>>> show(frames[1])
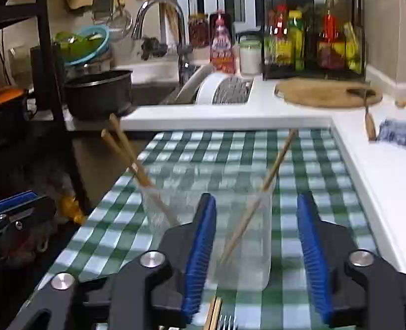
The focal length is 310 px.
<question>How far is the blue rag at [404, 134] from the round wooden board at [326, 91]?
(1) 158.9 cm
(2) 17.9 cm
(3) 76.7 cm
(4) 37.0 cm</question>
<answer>(4)</answer>
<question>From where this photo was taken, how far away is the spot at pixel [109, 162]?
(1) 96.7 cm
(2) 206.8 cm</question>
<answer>(1)</answer>
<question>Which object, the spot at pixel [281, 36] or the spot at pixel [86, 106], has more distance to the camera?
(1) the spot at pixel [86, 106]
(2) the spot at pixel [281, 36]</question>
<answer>(2)</answer>
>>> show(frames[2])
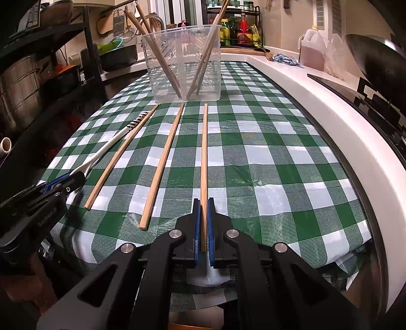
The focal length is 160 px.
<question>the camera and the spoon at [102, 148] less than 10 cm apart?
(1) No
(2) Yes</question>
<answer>(1)</answer>
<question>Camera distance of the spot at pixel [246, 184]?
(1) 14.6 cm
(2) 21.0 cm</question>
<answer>(1)</answer>
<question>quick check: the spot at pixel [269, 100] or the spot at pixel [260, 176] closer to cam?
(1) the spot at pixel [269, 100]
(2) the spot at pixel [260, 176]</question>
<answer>(2)</answer>
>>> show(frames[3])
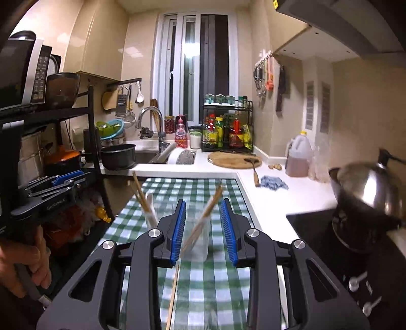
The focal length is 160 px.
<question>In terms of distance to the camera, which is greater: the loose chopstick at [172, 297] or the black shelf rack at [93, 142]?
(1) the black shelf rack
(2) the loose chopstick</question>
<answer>(1)</answer>
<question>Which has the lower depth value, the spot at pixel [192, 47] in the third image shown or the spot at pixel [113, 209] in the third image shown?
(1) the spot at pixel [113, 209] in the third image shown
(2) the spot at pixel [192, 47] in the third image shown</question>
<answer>(1)</answer>
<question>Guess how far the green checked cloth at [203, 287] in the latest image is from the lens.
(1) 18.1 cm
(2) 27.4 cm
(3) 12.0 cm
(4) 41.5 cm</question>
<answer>(2)</answer>
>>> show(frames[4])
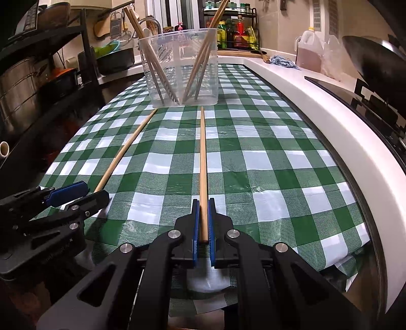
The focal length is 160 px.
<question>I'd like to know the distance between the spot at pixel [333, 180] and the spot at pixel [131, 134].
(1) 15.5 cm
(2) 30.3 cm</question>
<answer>(2)</answer>
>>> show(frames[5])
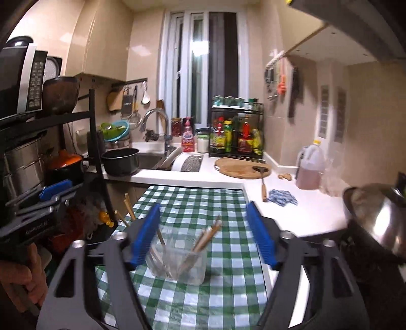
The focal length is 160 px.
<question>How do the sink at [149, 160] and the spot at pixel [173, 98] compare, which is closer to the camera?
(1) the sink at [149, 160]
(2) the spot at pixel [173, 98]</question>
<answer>(1)</answer>
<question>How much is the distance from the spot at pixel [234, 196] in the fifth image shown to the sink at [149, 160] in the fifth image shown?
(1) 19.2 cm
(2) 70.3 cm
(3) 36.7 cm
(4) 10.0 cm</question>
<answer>(2)</answer>
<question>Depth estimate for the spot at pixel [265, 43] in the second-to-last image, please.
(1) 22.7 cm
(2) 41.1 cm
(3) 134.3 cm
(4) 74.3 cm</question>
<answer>(4)</answer>
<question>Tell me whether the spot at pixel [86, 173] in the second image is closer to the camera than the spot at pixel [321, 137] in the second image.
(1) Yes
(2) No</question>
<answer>(1)</answer>
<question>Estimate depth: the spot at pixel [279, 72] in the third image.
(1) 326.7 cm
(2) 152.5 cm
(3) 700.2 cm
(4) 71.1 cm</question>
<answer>(4)</answer>
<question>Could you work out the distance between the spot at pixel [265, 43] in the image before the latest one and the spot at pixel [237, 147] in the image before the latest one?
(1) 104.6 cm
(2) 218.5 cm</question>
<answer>(1)</answer>
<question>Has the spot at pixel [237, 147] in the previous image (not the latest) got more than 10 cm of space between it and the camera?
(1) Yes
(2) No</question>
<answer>(1)</answer>
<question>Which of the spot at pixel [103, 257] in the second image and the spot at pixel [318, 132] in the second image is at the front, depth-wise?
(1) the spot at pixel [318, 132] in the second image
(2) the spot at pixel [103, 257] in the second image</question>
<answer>(2)</answer>
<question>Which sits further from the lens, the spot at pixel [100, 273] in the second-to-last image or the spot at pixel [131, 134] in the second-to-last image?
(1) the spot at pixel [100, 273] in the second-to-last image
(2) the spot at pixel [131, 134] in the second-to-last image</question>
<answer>(2)</answer>
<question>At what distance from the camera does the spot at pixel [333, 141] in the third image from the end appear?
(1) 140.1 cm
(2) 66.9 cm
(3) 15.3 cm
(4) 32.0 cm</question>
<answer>(2)</answer>
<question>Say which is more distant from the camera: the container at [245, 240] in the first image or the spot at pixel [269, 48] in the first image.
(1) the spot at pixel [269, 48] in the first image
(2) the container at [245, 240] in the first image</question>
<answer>(1)</answer>
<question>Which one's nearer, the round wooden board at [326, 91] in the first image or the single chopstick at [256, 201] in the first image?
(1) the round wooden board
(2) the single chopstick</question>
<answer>(2)</answer>
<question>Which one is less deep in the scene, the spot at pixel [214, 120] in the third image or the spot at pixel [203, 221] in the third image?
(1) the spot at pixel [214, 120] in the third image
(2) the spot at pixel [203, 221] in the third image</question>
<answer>(2)</answer>
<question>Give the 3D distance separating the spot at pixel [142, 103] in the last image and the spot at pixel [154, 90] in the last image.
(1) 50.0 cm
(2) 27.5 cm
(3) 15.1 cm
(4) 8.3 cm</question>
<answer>(3)</answer>
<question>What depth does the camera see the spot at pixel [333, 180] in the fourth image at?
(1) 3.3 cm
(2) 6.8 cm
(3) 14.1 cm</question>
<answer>(3)</answer>
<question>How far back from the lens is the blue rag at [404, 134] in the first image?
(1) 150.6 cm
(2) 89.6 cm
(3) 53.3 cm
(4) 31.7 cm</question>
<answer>(3)</answer>
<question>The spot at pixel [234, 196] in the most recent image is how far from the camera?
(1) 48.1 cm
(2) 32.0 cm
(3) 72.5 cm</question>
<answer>(3)</answer>
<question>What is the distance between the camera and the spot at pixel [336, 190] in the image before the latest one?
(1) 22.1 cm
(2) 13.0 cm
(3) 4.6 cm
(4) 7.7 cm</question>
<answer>(2)</answer>
